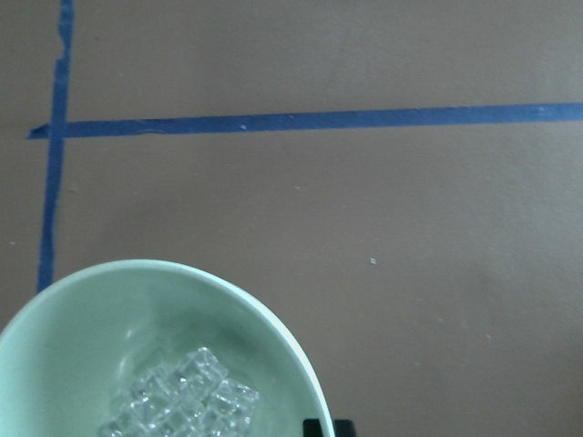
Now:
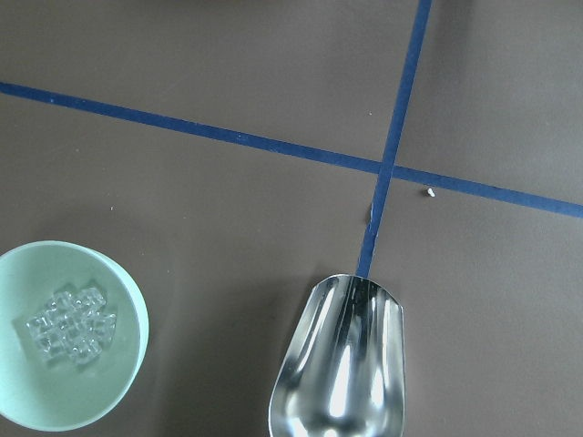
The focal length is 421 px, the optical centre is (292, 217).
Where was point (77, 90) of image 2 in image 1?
[278, 103]
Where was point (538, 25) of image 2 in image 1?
out of view
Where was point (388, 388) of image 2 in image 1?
out of view
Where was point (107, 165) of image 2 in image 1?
[351, 198]
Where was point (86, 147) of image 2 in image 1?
[312, 179]
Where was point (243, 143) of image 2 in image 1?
[547, 117]
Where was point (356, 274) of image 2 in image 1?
out of view
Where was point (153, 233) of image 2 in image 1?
[449, 283]
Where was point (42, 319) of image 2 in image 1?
out of view
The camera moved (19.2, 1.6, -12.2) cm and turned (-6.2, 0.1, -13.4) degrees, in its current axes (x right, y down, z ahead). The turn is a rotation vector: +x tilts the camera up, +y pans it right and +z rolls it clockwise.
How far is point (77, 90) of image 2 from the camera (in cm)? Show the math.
Same point in image 1: (278, 103)
Lens distortion: small
Without the rotation = (278, 103) rotated by (6.2, -0.1, 13.4) degrees = (310, 53)
Shift in x = 310 − 77 = 233 px
Pixels from centre = 310 − 292 = 18 px
Depth = (focal length × move right − pixels from centre × move ahead) ÷ shift = (421 × 19.2 − 18 × (-12.2)) ÷ 233 = (8083.2 − (-219.6)) ÷ 233 = 8302.8 ÷ 233 = 35.6 cm
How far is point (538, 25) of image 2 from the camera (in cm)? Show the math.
Same point in image 1: out of view, so can't triangulate
Estimated depth ≈ 33.5 cm
